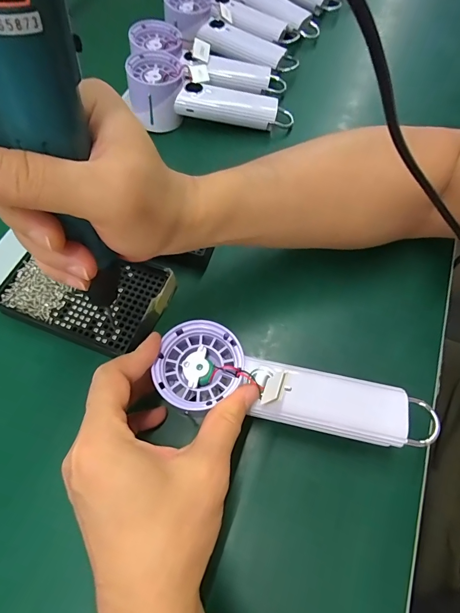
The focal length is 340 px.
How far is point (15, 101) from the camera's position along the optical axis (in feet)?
0.416

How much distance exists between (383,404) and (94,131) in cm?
23.4

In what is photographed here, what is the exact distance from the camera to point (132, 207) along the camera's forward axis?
153 mm

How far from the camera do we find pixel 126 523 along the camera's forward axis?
161 mm

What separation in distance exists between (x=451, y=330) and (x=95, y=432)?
1027 millimetres

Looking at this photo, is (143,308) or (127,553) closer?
(127,553)

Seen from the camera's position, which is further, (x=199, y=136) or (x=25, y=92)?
(x=199, y=136)

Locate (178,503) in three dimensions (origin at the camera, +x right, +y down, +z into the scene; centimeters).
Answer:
(-2.5, 9.7, 16.8)

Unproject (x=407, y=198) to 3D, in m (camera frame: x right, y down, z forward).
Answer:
(0.128, -0.078, 0.247)

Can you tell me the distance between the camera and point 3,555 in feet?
0.994

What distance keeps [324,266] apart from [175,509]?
258mm

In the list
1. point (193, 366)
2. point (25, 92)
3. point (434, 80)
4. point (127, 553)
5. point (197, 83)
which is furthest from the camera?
point (434, 80)

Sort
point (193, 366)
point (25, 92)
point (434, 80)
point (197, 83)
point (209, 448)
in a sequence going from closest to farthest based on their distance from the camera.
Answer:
point (25, 92)
point (209, 448)
point (193, 366)
point (197, 83)
point (434, 80)

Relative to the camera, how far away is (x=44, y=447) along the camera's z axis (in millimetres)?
376

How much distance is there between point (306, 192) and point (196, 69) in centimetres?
28.9

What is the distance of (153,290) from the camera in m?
0.310

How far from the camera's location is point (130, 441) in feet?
0.588

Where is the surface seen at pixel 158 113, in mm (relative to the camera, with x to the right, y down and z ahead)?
(-84, -226, 401)

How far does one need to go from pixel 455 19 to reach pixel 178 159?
550mm

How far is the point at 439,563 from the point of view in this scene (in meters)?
0.334

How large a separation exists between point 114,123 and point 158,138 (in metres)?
0.304

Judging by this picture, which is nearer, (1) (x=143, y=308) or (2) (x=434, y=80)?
(1) (x=143, y=308)

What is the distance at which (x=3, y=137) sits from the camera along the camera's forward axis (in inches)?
5.42
